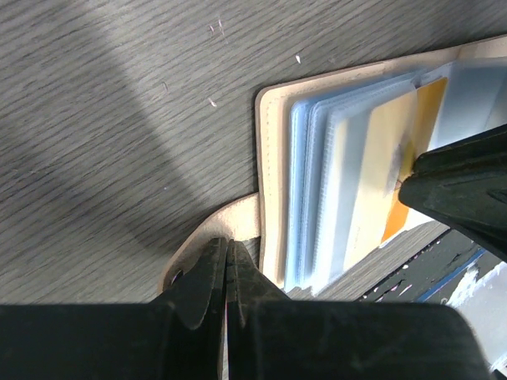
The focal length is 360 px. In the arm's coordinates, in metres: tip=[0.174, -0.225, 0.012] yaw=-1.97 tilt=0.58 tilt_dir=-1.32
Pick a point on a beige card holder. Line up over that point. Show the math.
Beige card holder: pixel (249, 219)
Where the gripper would land: (220, 242)
Error right in the picture ≈ 0.013 m
Error up in the picture ≈ 0.009 m
Picture right, in the arm's axes = (cos(yaw), sin(yaw)) = (cos(-1.97), sin(-1.97)) = (-0.389, -0.921)
Picture up, in the arm's axes = (-sin(yaw), cos(yaw)) = (0.921, -0.389)
Move = error right × picture right + error up × picture up = 0.013 × (-0.389, -0.921) + 0.009 × (0.921, -0.389) = (0.003, -0.015) m
Target = tip + move = (0.174, -0.225) + (0.003, -0.015) = (0.177, -0.240) m
Distance to move = √(0.003² + (-0.015)²) = 0.015 m
Lined up to begin with (within 0.02 m)? 0.015 < 0.02, so yes
